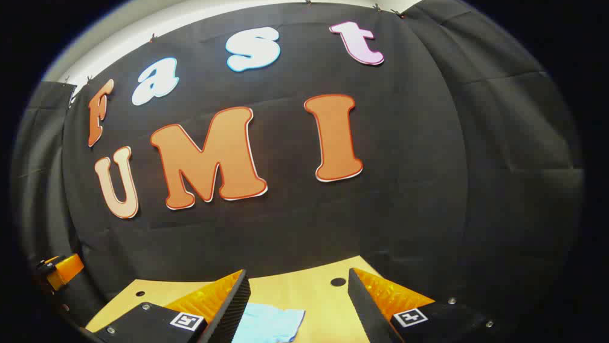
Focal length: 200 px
Operator: The surface at column 344, row 320 or the surface at column 335, row 278: which one is farther away from the camera?
Robot: It's the surface at column 335, row 278.
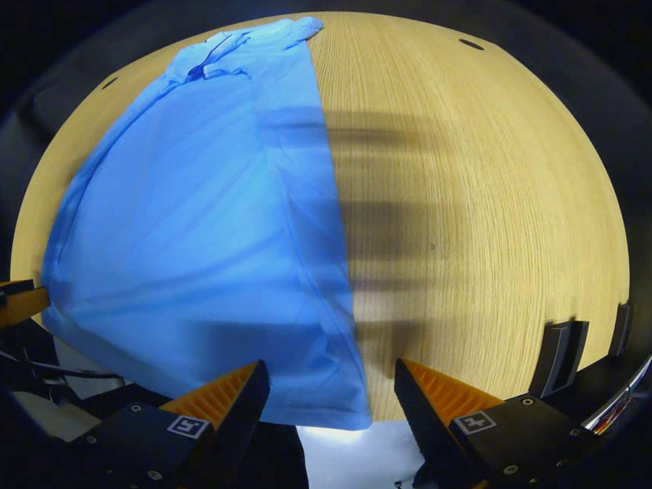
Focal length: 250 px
Operator: The surface at column 297, row 91 or the surface at column 400, row 164: which one is farther away from the camera?
Robot: It's the surface at column 297, row 91.
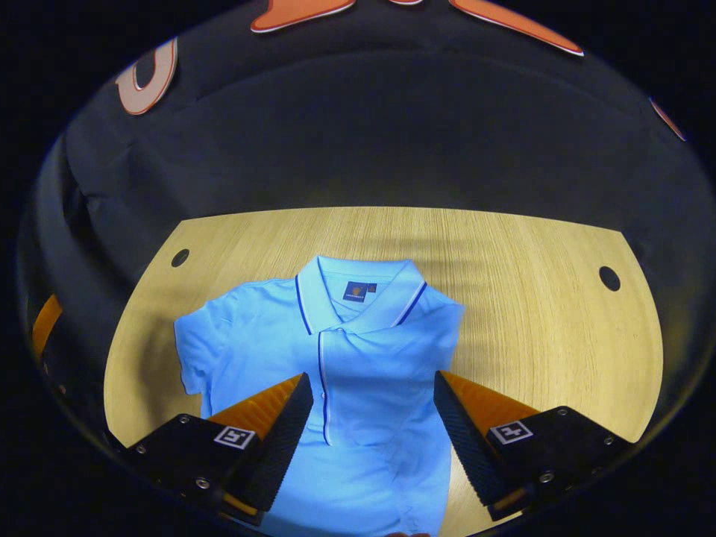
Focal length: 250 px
Operator: The surface at column 195, row 418 or the surface at column 421, row 259: which one is farther away from the camera?
Robot: It's the surface at column 421, row 259.
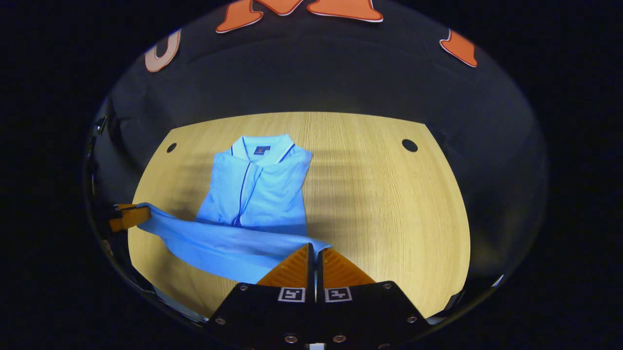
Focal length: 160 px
Operator: The surface at column 357, row 94 or the surface at column 392, row 283: which one is farther away from the camera?
Robot: It's the surface at column 357, row 94.
